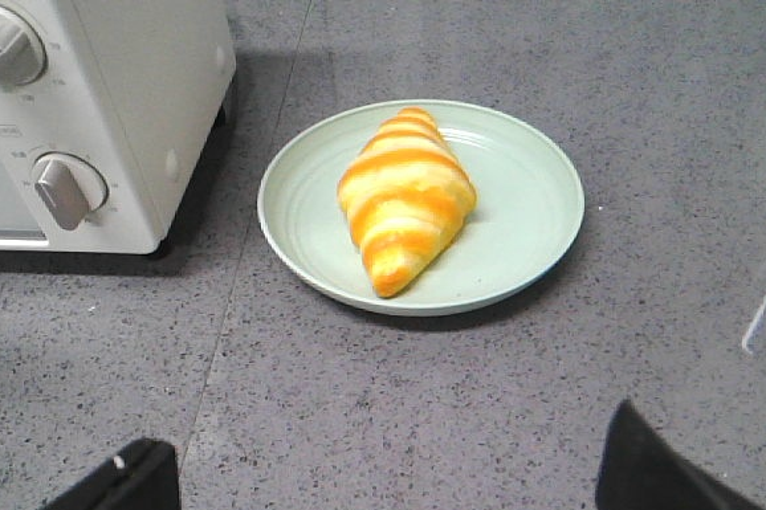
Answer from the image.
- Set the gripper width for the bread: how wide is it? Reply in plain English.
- The real-world width of the bread is close to 7.4 cm.
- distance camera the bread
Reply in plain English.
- Along the camera's viewing axis, the bread is 37.0 cm out.
